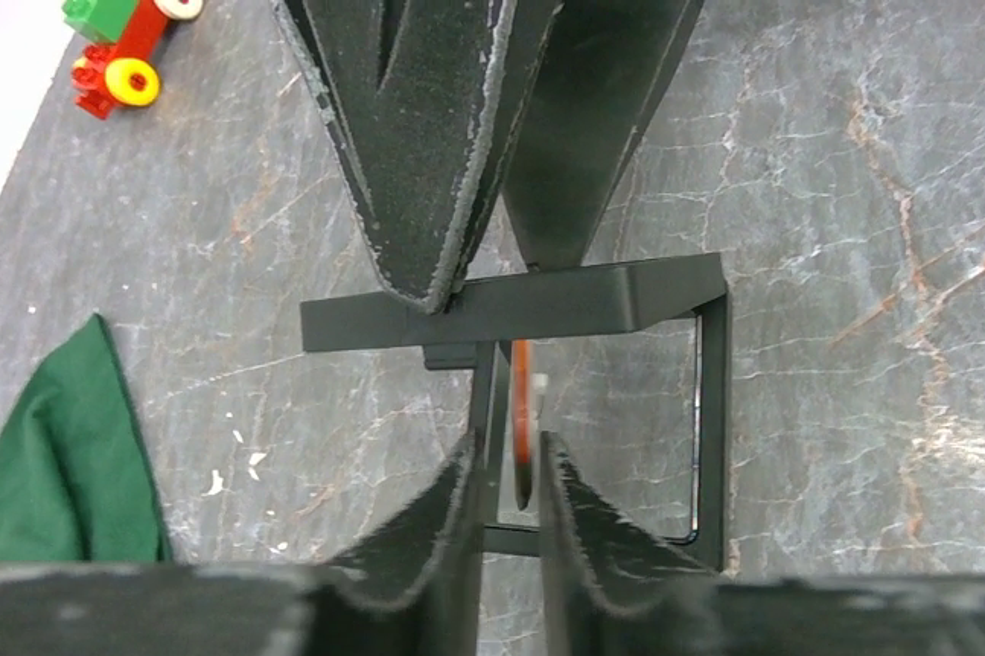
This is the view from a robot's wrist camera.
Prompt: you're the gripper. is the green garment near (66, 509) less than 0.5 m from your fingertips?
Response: Yes

